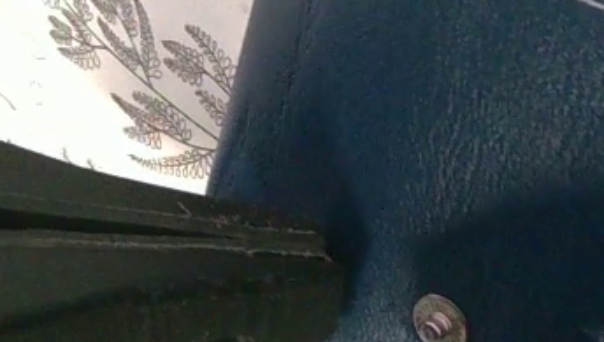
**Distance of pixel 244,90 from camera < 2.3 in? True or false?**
false

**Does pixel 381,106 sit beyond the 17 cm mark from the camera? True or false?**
false

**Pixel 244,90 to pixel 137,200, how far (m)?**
0.030 m

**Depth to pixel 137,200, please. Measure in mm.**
98 mm

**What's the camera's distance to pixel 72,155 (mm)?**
184 mm

